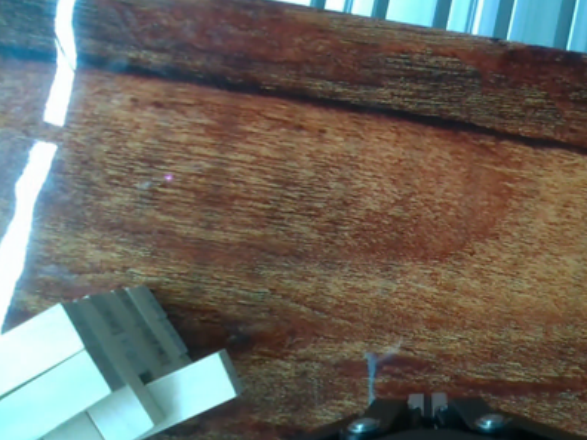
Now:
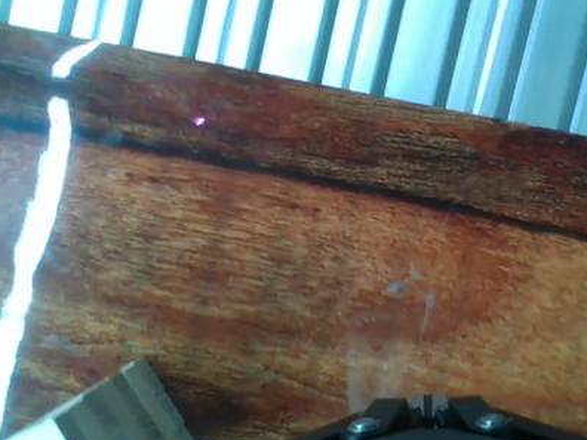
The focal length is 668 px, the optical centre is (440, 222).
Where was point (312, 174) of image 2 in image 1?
[316, 95]
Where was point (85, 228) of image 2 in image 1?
[88, 155]
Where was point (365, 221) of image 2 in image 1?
[370, 141]
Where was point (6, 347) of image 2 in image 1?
[6, 279]
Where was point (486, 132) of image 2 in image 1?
[486, 51]
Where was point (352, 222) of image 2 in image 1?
[357, 143]
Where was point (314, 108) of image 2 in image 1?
[318, 32]
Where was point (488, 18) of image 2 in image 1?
out of view
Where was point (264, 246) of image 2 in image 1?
[269, 169]
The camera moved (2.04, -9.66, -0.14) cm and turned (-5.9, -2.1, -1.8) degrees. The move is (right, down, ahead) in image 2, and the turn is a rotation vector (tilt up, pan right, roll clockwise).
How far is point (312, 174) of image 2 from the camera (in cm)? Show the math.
Same point in image 1: (316, 95)
Lens distortion: small
Corrected for the turn = (316, 95) rotated by (5.9, 2.1, 1.8) degrees = (344, 19)
Disparity in y = 19 - 174 = -155 px
Pixels from centre = 19 - 222 = -203 px
Depth = (focal length · move down - pixels from centre · move ahead) / disparity = (668 · (-9.66) - (-203) · (-0.14)) / (-155) = (-6452.88 - 28.42) / (-155) = -6481.3 / (-155) = 41.8 cm
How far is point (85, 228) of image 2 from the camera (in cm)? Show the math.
Same point in image 1: (88, 155)
Lens distortion: small
Corrected for the turn = (88, 155) rotated by (5.9, 2.1, 1.8) degrees = (117, 76)
Disparity in y = 76 - 228 = -152 px
Pixels from centre = 76 - 222 = -146 px
Depth = (focal length · move down - pixels from centre · move ahead) / disparity = (668 · (-9.66) - (-146) · (-0.14)) / (-152) = (-6452.88 - 20.44) / (-152) = -6473.32 / (-152) = 42.6 cm
